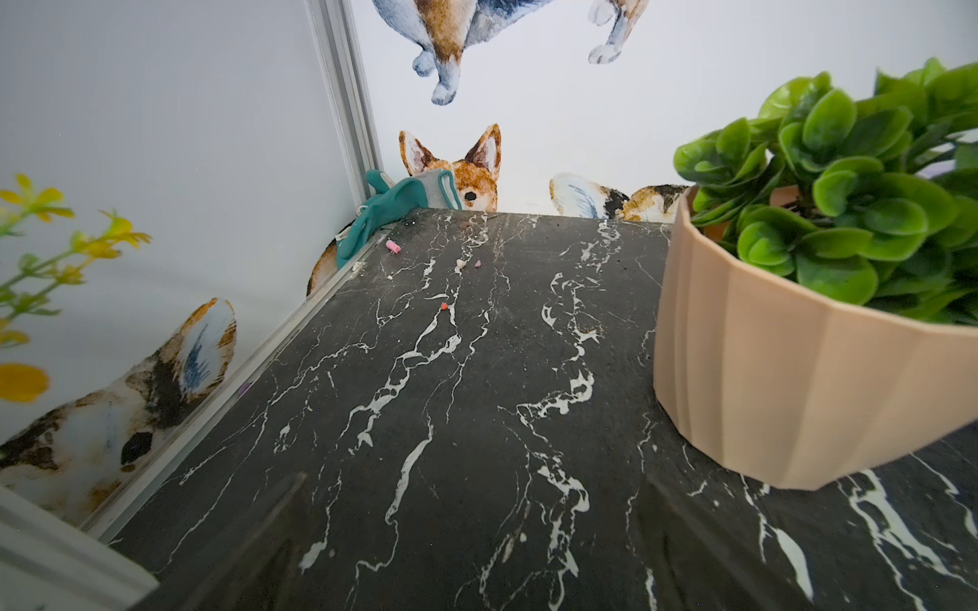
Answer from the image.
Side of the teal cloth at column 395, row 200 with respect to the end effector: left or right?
left
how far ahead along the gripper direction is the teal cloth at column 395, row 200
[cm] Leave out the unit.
41.3
